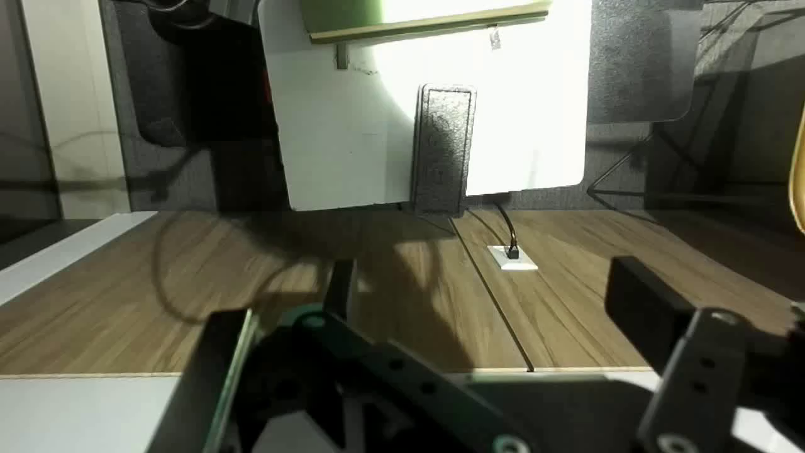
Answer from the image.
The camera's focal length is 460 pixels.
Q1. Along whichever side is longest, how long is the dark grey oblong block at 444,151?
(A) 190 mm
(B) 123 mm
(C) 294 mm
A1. B

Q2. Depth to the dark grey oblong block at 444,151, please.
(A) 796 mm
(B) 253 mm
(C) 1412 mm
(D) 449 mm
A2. D

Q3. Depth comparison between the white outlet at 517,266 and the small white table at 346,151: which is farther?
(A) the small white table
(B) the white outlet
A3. B

